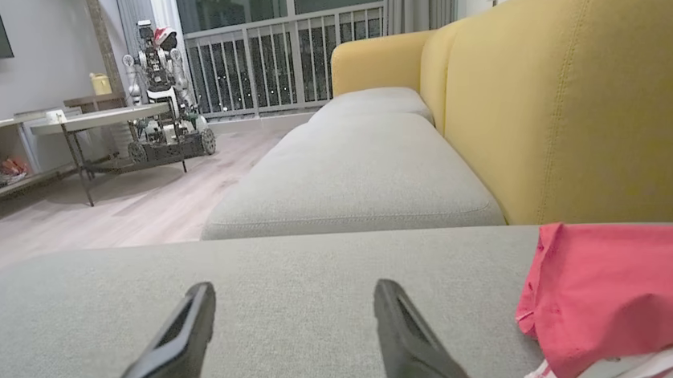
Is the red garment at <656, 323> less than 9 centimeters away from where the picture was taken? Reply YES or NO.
NO.
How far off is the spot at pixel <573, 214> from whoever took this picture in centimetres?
64 centimeters from the camera.
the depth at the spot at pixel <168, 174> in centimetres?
The spot at pixel <168, 174> sits about 262 centimeters away.
